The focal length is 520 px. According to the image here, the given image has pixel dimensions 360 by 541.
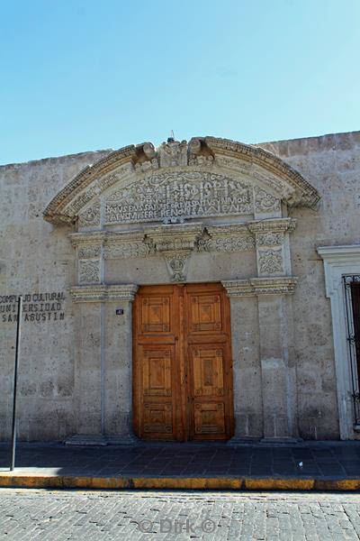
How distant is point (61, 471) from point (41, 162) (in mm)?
5150

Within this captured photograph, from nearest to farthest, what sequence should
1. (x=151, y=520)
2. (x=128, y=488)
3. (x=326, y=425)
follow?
1. (x=151, y=520)
2. (x=128, y=488)
3. (x=326, y=425)

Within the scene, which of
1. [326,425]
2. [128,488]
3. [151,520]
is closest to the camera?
[151,520]

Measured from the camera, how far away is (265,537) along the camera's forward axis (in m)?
4.18

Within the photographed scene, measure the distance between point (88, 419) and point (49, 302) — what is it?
6.53ft

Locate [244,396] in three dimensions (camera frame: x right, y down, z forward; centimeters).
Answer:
(95, 185, 763)

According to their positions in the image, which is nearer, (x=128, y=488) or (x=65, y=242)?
(x=128, y=488)

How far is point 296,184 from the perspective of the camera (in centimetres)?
766

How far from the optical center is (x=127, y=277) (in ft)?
27.1

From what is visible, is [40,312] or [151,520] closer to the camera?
[151,520]

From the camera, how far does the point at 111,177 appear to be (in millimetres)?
8492

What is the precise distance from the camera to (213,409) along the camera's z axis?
7.86m

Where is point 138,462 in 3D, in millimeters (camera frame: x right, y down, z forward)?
(-536, 2451, 6652)

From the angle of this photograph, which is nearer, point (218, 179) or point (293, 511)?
point (293, 511)

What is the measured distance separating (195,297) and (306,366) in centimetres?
196

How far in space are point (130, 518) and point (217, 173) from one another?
17.3ft

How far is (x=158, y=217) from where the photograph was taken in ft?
27.2

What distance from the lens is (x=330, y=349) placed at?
755 cm

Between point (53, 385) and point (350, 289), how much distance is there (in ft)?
15.9

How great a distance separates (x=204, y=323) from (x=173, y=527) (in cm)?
385

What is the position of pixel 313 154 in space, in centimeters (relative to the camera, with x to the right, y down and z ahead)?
(208, -180, 808)

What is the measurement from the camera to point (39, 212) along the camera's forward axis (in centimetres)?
890

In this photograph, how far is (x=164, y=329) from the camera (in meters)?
8.17
